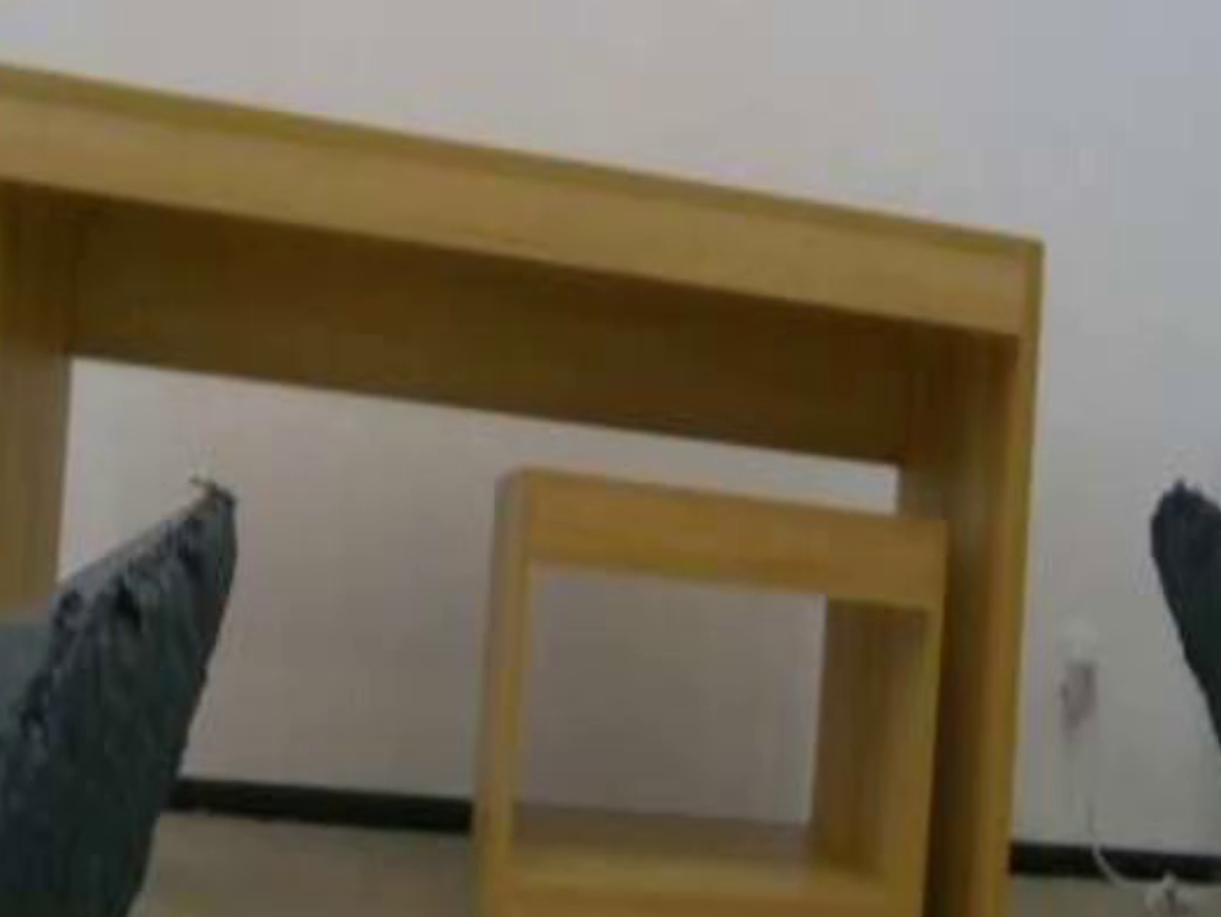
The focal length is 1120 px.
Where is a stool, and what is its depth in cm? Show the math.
Position in the image: (579, 890)
Opposite edges: (483, 716), (932, 747)
Size in pixels = sqrt((932 - 483)^2 + (747 - 716)^2) = 450 px
Physical size ≈ 60.1 cm
Distance from the camera = focal length * physical size / size in pixels = 1120 * 60.1 / 450 = 149.6 cm
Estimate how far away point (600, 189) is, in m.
1.398
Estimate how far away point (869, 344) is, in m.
1.797
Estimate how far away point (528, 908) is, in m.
1.391
